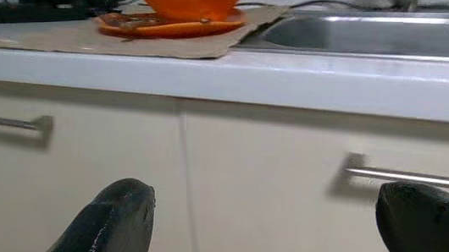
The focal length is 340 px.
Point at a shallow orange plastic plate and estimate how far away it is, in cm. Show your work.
Pixel: (194, 27)
Opposite edges: (99, 27), (245, 22)
Apparent span = √((245 - 99)² + (27 - 22)²) = 146 px
True span ≈ 21.5 cm
Depth = focal length · true span / apparent span = 340 · 21.5 / 146 = 50.1 cm
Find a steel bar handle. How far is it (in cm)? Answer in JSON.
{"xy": [354, 168], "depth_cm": 33.5}
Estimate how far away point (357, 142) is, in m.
0.329
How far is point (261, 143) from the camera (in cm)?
36.8
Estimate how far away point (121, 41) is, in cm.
45.2
